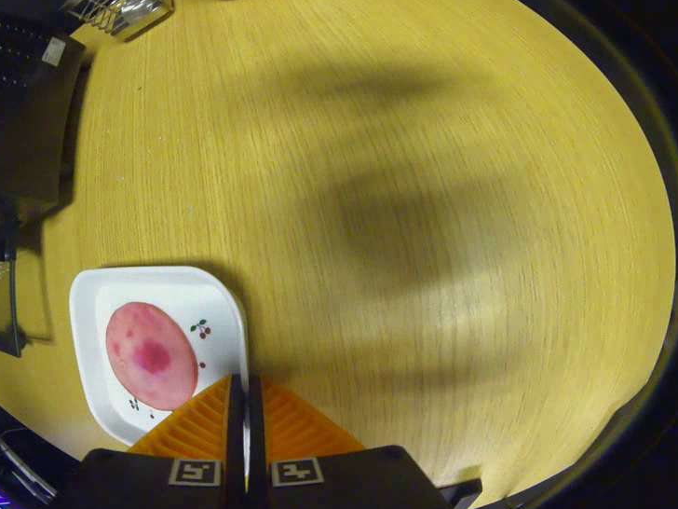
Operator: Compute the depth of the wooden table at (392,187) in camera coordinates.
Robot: 145 millimeters
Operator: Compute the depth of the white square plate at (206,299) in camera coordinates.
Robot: 156 millimeters
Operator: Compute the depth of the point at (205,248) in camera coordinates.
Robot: 165 millimeters
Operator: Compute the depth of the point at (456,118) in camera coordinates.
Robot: 136 millimeters
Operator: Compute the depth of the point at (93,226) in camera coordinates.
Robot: 183 millimeters
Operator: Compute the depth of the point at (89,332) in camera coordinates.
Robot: 164 millimeters
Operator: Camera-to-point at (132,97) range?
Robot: 174 millimeters
